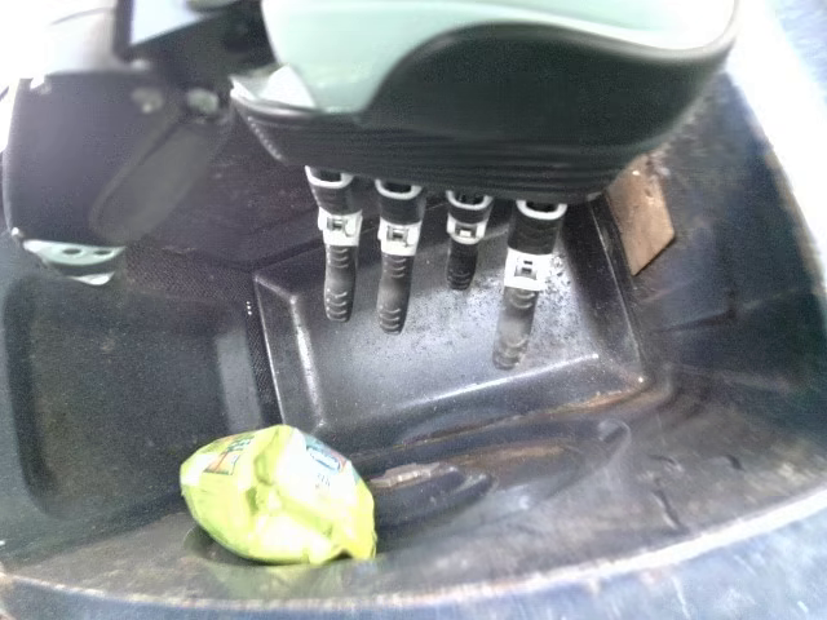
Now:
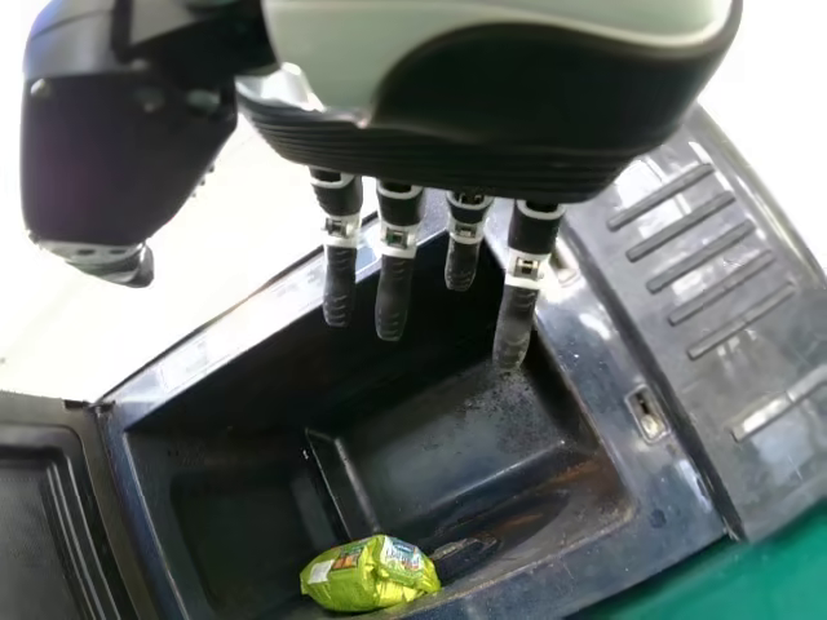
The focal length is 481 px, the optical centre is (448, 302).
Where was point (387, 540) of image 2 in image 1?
[295, 440]
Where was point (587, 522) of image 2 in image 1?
[711, 480]
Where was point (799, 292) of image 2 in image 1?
out of view
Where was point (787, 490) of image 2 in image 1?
out of view
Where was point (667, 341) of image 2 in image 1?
out of view
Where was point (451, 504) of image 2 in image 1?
[426, 409]
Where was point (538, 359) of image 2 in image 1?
[585, 234]
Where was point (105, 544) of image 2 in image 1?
out of view
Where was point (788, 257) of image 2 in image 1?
out of view
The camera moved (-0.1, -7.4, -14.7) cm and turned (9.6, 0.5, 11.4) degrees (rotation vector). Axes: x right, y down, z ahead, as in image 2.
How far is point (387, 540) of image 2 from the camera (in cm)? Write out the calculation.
Match in image 1: (295, 440)
Lens distortion: too large to triangulate
Estimated depth ≈ 29.8 cm
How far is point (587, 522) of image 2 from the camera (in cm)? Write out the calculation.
Match in image 1: (711, 480)
Lens distortion: too large to triangulate
Estimated depth ≈ 24.9 cm
